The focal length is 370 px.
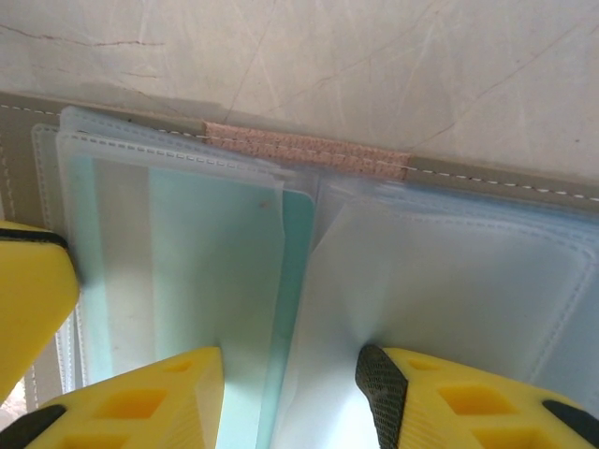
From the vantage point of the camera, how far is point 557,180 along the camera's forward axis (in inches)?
2.81

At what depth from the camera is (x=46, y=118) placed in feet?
0.296

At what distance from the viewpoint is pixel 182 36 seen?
0.077m

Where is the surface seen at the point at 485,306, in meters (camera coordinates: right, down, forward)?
(0.040, 0.017, 0.076)

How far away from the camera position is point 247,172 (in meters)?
0.078

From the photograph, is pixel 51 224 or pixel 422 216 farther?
pixel 51 224

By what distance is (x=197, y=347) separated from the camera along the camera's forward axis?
3.71 inches

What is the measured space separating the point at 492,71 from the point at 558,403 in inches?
2.33

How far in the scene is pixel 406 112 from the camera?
0.240 feet

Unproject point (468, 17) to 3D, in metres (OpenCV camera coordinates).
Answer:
(0.031, -0.038, 0.066)

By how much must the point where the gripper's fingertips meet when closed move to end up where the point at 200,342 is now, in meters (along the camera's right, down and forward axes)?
(-0.026, -0.005, 0.001)

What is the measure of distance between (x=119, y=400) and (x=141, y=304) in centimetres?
2.9

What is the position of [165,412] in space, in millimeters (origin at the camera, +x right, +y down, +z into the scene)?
(-21, 31, 60)

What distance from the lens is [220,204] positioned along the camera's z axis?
80mm

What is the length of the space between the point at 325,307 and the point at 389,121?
0.138 feet

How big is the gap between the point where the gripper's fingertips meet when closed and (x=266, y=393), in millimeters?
12

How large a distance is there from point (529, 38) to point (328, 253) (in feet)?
0.176

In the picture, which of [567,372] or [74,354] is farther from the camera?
[74,354]

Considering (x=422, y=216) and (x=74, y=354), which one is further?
(x=74, y=354)

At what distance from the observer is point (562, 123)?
68 millimetres

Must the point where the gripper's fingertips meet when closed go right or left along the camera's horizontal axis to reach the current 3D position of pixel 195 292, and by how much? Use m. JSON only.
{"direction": "left", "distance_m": 0.026}

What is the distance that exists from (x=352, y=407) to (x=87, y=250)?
7.7cm

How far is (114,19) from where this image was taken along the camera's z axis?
7.9 cm

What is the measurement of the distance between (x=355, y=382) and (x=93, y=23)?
0.333 ft
